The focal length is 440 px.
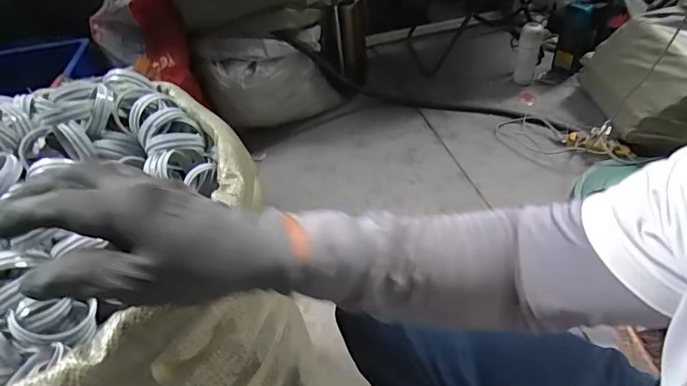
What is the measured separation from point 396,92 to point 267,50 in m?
0.612

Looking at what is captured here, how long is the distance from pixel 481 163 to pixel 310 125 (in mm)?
656

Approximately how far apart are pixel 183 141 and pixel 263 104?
1.127 meters

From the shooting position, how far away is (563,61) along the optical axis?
1553 mm

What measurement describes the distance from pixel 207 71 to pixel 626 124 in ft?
4.174

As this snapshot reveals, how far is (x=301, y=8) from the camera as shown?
1.326 meters

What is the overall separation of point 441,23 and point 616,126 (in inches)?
35.59

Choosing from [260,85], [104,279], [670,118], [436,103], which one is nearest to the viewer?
[104,279]

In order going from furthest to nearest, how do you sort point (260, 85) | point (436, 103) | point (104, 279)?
1. point (436, 103)
2. point (260, 85)
3. point (104, 279)

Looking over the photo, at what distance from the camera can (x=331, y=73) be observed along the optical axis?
1.553 metres

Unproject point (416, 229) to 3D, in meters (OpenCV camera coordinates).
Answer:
(0.060, 0.030, 0.354)

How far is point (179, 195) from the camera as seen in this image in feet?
0.894

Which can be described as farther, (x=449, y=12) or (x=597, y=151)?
(x=449, y=12)

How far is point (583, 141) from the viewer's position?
1.257 metres

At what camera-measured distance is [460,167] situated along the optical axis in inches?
52.86

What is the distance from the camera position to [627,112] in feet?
3.738

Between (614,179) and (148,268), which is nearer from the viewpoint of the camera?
(148,268)

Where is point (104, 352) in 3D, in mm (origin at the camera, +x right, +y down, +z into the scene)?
(-165, 110, 310)

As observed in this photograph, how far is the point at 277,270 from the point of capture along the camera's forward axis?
28.0 centimetres

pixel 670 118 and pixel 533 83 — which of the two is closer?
pixel 670 118

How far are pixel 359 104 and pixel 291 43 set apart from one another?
1.198ft

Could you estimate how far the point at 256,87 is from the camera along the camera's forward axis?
1467 millimetres

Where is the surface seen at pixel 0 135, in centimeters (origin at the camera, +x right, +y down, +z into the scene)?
(-36.5, -6.1, 47.9)
